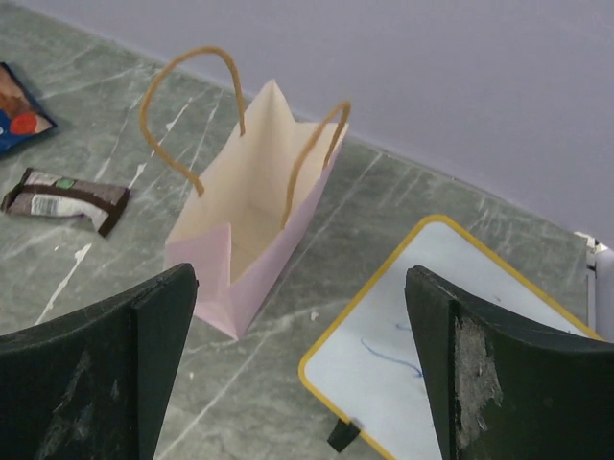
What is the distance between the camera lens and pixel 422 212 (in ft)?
1.670

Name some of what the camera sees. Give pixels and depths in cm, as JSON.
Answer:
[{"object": "paper bag", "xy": [251, 206], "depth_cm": 46.6}, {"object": "white board", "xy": [391, 320], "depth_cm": 35.1}, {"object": "chip bag", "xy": [16, 105], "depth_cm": 44.8}]

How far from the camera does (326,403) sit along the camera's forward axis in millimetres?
363

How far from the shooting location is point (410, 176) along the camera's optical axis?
0.529m

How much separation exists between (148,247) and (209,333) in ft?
0.391

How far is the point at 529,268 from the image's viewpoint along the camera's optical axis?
0.504 metres

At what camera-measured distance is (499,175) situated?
518 millimetres

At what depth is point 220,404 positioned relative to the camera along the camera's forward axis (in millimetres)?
371

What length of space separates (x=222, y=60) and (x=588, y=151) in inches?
18.56

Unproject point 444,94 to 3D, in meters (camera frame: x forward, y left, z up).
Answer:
(0.438, -0.152, 0.155)

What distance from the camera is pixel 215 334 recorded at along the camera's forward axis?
397mm

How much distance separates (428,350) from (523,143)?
0.419 meters

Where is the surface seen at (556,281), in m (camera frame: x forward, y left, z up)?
(0.504, -0.327, -0.073)

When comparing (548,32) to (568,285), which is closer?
(548,32)

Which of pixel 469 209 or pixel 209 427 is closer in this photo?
pixel 209 427

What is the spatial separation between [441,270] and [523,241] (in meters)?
0.252

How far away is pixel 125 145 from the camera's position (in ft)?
1.537

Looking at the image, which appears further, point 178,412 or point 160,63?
point 160,63
